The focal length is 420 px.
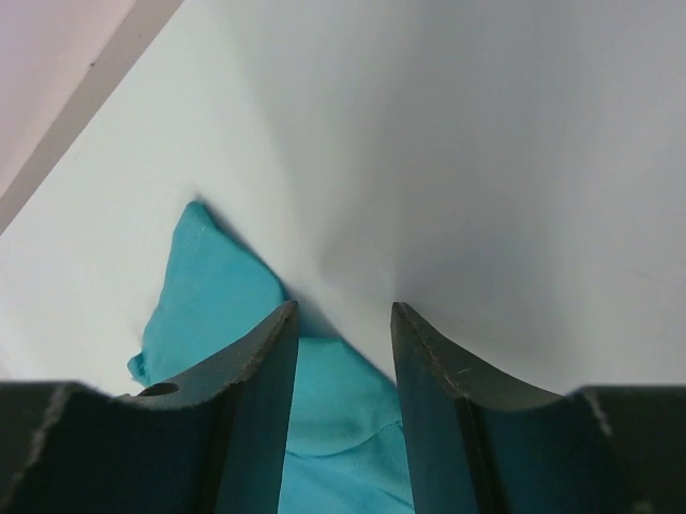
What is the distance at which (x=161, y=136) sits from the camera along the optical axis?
0.196 m

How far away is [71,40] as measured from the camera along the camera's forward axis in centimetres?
18.9

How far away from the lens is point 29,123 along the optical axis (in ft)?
0.799

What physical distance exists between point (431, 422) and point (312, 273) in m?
0.102

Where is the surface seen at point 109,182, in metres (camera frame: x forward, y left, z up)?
(0.235, 0.135, 0.044)

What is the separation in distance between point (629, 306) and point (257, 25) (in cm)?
15.0

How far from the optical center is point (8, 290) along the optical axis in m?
0.396

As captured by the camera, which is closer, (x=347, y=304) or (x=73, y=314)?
(x=347, y=304)

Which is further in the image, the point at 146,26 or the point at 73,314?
the point at 73,314

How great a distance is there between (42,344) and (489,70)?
17.99 inches

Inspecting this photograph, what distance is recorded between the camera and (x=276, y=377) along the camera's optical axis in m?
0.103

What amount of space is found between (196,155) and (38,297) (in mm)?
276

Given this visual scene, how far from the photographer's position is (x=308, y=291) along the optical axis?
179 millimetres

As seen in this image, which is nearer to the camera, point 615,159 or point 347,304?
point 615,159

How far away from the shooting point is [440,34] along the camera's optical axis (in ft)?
0.384

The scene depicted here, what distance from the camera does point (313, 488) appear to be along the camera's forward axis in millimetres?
222

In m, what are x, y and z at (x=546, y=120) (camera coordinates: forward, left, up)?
(0.110, -0.053, 0.037)

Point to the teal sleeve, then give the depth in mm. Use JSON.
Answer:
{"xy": [205, 290], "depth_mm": 205}
